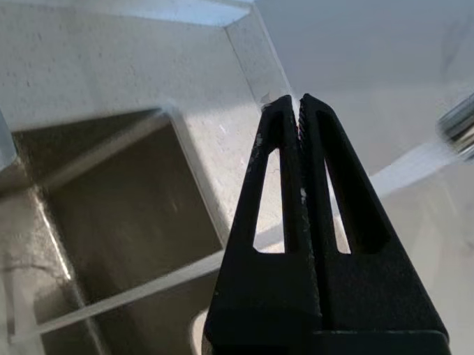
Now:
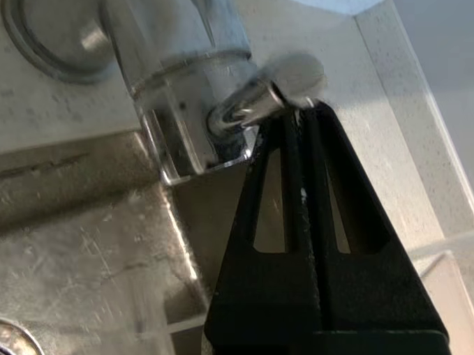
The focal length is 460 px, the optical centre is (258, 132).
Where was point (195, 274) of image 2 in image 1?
[70, 274]
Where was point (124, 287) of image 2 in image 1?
out of view
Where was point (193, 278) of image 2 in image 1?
[67, 278]
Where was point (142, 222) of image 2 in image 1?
[12, 226]
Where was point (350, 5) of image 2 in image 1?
[214, 18]
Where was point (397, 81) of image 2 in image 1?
[263, 87]
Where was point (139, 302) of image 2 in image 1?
[5, 303]
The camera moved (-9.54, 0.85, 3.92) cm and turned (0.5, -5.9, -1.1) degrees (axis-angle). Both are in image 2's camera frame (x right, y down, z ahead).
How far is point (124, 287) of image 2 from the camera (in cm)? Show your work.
Match in image 1: out of view, so can't triangulate
Estimated depth ~ 43.7 cm
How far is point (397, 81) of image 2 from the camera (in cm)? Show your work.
Match in image 1: (263, 87)
Lens distortion: small
Corrected for the turn = (263, 87) rotated by (-0.5, 5.9, 1.1) degrees = (311, 91)
Disparity in x = 311 - 397 = -86 px
Pixels from centre = 311 - 258 = 53 px
Depth = (focal length * move right - pixels from centre * move ahead) / disparity = (460 * (-9.54) - 53 * 3.92) / (-86) = (-4388.4 - 207.76) / (-86) = -4596.16 / (-86) = 53.4 cm
